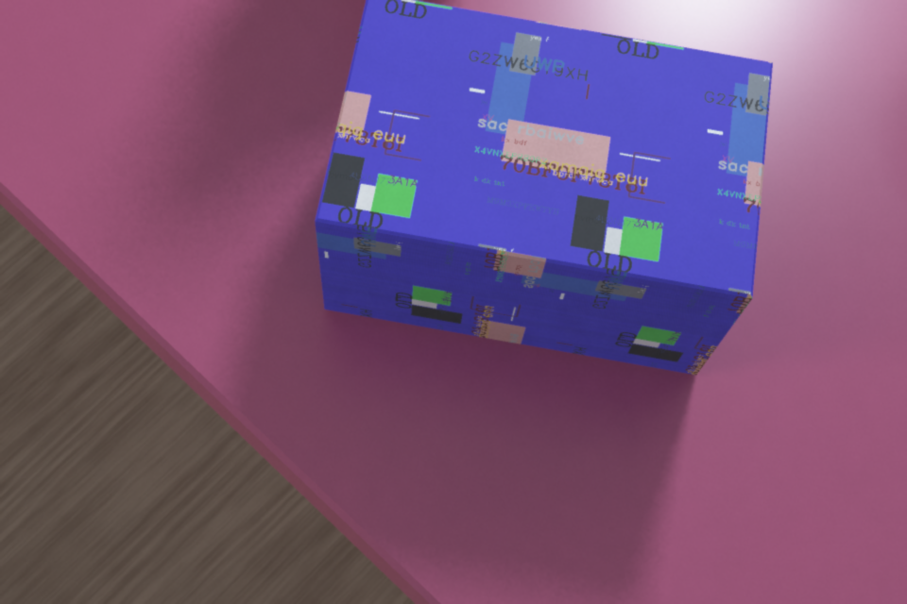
Out of the point at (702, 196) and the point at (317, 511), the one further from the camera is the point at (317, 511).
Along the camera's viewing axis, the point at (486, 219) is 354mm out.
From the lens, the point at (666, 81) is about 373mm away.
The range from the camera to the box seen at (544, 185) is 359mm.
Along the camera's viewing axis, the point at (518, 452) is 400mm out.
A string stretched from the point at (666, 81) to the box seen at (544, 185) would measure 50mm.
From the viewpoint of this photo, the point at (594, 143) is 364mm away.
